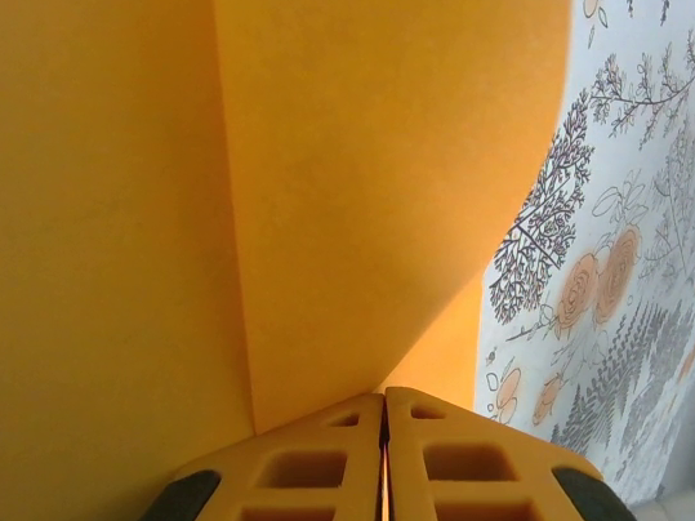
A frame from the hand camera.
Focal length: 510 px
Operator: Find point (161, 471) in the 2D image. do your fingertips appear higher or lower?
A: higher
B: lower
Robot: A
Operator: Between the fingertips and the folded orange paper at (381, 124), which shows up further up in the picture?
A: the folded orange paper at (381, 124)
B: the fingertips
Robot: A
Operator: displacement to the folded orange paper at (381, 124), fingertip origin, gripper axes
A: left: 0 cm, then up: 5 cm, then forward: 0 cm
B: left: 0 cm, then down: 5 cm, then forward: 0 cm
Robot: A
